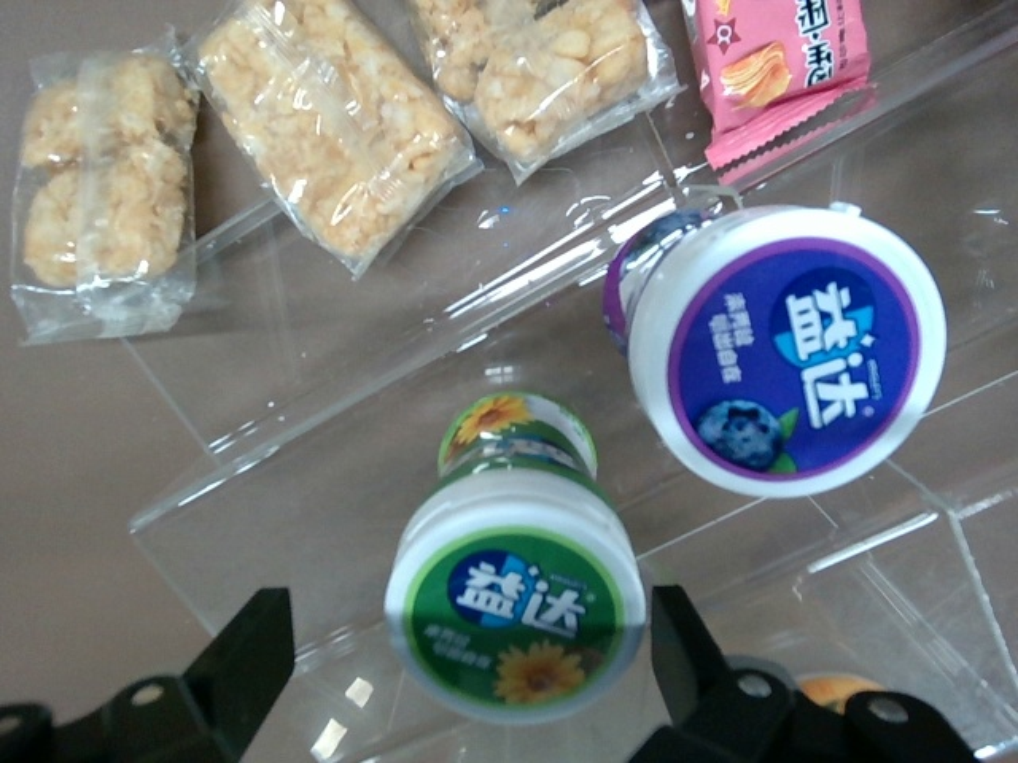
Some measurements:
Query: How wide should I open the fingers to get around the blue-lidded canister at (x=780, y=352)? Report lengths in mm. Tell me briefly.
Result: The span of the blue-lidded canister at (x=780, y=352) from edge to edge is 56 mm.
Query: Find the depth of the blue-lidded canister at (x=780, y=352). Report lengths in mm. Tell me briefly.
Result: Measured from the camera, the blue-lidded canister at (x=780, y=352) is 109 mm away.
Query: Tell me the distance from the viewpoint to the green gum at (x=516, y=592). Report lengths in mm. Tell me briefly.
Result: Seen from the camera, the green gum at (x=516, y=592) lies at a depth of 124 mm.
